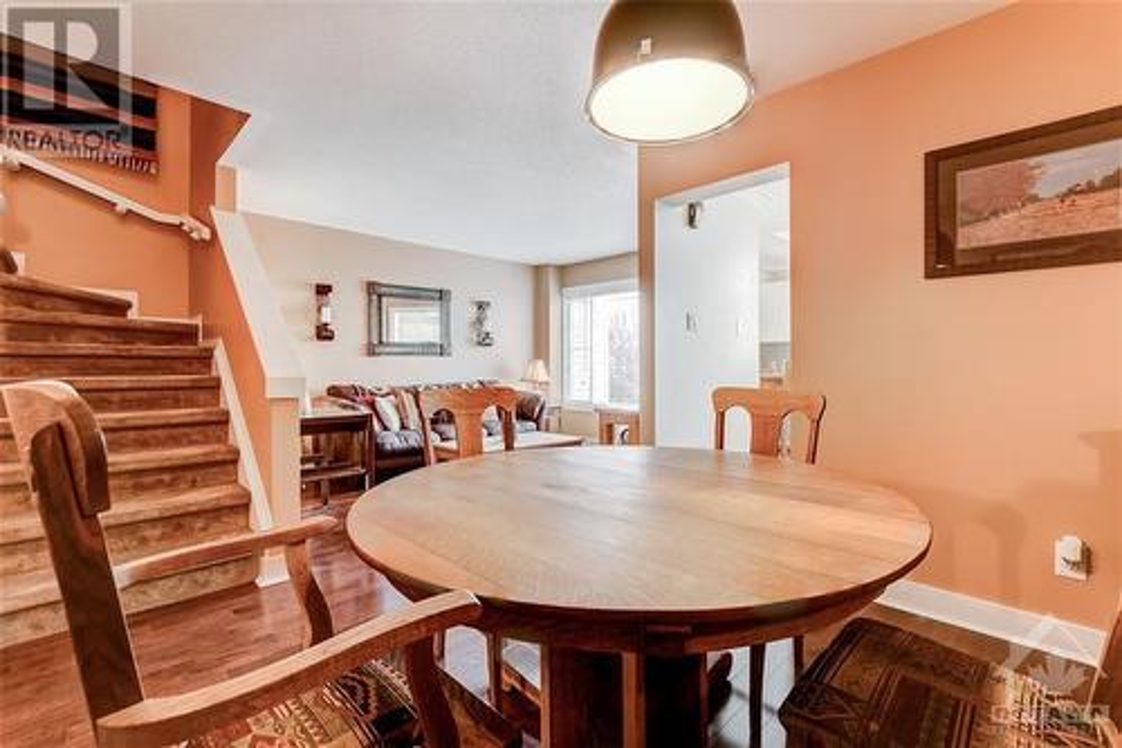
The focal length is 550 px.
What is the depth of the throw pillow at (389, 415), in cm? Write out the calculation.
Edges: (380, 396), (393, 431)
Actual size ~ 33.5 cm
Size in the image = sqrt((393 - 380)**2 + (431 - 396)**2) = 37 px
Distance from the camera = focal length * actual size / size in the image = 550 * 33.5 / 37 = 498.0 cm
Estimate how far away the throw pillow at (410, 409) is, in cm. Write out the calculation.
Edges: (404, 388), (413, 430)
Actual size ~ 38.8 cm
Size in the image = sqrt((413 - 404)**2 + (430 - 388)**2) = 43 px
Distance from the camera = focal length * actual size / size in the image = 550 * 38.8 / 43 = 496.3 cm
